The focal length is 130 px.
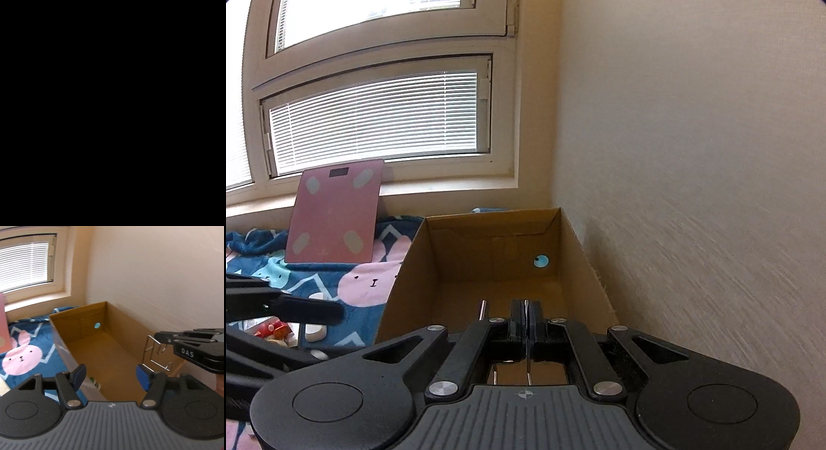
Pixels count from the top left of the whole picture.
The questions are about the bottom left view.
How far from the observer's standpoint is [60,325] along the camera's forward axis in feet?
1.24

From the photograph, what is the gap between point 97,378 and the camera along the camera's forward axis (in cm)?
35.1

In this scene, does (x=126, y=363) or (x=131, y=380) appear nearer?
(x=131, y=380)

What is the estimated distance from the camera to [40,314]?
50.6 cm

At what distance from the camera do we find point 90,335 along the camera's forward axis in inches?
19.20

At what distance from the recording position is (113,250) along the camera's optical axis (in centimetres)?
39.3

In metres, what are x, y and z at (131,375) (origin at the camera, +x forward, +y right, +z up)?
(0.374, 0.060, -0.114)

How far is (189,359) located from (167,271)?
27.4 centimetres

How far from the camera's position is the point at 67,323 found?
0.39 meters

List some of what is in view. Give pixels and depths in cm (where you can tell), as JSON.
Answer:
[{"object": "bent wire rack", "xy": [154, 353]}, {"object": "blue rabbit-print blanket", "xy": [29, 343], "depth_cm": 41.1}, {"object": "open cardboard box", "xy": [105, 357], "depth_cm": 42.0}, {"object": "wall", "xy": [167, 277], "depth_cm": 29.9}]

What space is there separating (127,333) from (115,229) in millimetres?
389

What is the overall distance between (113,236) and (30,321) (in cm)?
47.3

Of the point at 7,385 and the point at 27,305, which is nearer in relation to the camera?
the point at 7,385

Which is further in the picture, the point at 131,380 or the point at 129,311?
the point at 129,311

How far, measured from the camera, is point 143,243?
301mm

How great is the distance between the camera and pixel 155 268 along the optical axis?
0.31 metres

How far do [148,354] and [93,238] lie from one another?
0.53 metres

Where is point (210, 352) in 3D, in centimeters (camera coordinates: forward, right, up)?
(9.6, 9.4, -1.4)
